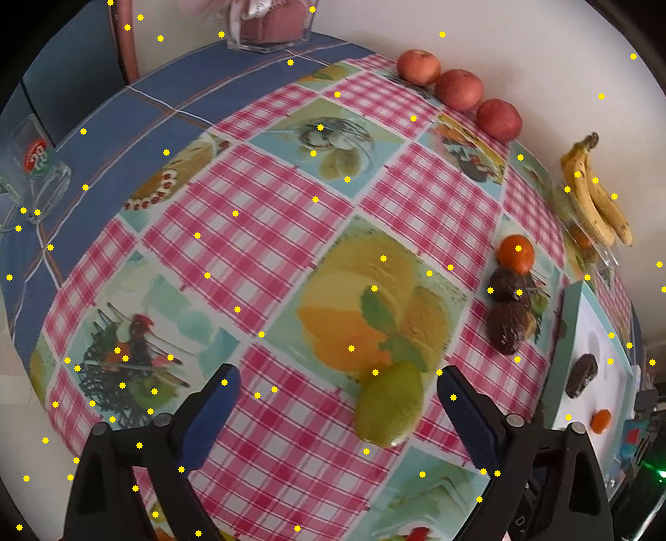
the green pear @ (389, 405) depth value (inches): 4.9
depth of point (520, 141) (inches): 12.8
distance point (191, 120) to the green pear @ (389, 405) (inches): 12.5
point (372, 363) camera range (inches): 6.5
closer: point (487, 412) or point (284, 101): point (487, 412)
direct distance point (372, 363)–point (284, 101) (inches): 11.2
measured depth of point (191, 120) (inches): 7.8
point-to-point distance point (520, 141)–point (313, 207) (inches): 17.5
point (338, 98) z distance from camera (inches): 9.5
